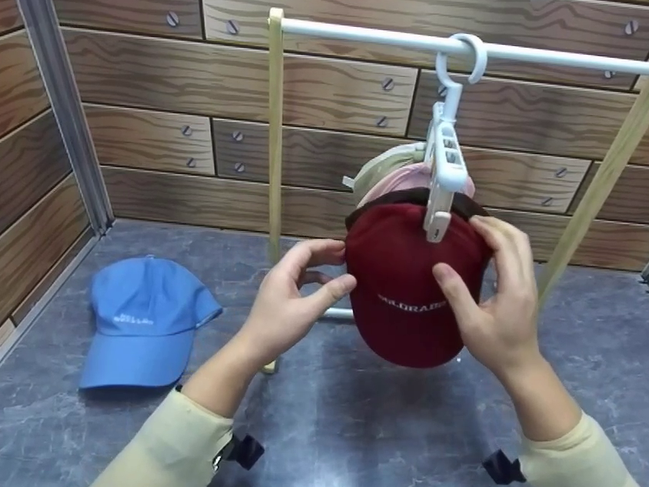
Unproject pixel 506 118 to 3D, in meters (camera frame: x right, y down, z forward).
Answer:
(0.318, -0.218, 0.711)

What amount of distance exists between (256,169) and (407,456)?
555mm

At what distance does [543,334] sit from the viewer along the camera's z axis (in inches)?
28.23

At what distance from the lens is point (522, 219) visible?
84.4 centimetres

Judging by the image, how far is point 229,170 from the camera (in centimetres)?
82.0

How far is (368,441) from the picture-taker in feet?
1.835

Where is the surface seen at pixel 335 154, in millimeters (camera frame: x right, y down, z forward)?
(20, -165, 769)

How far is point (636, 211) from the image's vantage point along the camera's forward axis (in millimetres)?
808

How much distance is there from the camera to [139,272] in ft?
2.174

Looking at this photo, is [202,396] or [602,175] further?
[602,175]

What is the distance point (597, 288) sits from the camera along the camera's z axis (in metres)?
0.826

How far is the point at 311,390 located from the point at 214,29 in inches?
22.65

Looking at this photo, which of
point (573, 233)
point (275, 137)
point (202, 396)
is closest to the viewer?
point (202, 396)

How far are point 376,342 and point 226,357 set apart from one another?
203mm

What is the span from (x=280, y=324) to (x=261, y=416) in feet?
0.717

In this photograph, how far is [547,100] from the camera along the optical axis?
0.690 meters

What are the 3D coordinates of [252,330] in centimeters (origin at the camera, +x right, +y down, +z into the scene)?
(-7.3, 8.8, 42.9)

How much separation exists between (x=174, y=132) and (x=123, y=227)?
22.3 centimetres

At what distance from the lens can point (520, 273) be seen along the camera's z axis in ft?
1.313

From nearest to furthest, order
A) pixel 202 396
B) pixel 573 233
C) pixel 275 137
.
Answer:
pixel 202 396 → pixel 275 137 → pixel 573 233

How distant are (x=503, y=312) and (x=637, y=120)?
0.297 m
